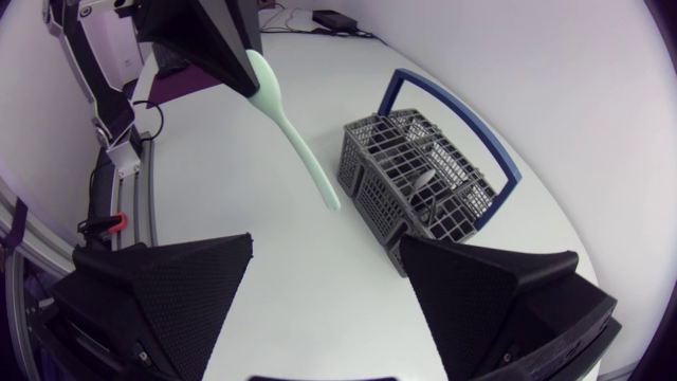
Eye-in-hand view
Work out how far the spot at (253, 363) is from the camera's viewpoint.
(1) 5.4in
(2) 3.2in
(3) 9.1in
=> 3
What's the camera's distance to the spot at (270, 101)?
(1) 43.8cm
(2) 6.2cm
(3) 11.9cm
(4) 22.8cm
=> 3
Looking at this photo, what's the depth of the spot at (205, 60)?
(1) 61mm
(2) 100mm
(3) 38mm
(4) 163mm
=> 2
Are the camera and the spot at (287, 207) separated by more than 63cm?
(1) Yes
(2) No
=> 2
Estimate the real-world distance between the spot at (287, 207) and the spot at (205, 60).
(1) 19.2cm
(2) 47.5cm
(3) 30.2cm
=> 3
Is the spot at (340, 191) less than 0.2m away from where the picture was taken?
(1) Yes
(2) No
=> 2
